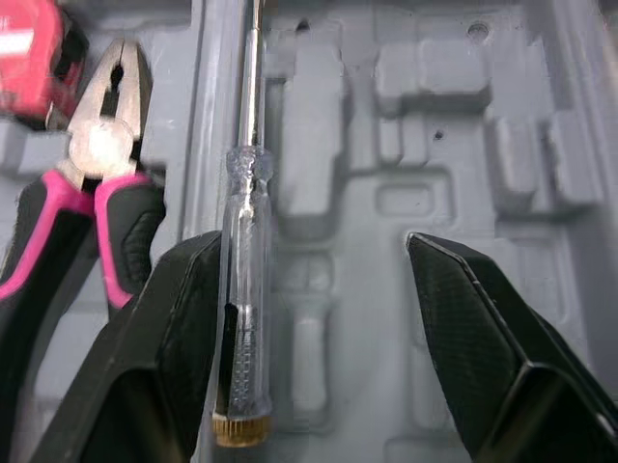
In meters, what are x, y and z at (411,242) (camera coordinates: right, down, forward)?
(0.031, 0.003, 0.114)

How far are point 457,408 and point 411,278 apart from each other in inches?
1.91

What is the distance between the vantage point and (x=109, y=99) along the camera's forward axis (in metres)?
0.13

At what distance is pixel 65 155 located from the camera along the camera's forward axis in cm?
12.9

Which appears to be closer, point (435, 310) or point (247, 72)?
point (435, 310)

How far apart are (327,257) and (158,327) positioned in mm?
70

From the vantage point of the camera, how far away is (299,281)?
0.12 m

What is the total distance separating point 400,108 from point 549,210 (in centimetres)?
5.6

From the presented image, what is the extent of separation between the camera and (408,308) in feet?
0.39

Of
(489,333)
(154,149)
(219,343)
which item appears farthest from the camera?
(154,149)

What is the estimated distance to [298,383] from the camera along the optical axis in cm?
10.8

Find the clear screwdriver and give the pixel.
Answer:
(246, 290)

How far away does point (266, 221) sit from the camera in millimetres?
112

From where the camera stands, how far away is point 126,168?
12.4cm

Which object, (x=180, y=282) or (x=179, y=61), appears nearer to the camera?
(x=180, y=282)

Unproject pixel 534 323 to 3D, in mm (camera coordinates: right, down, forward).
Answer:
(38, 15, 62)

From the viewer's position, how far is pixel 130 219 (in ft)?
0.38
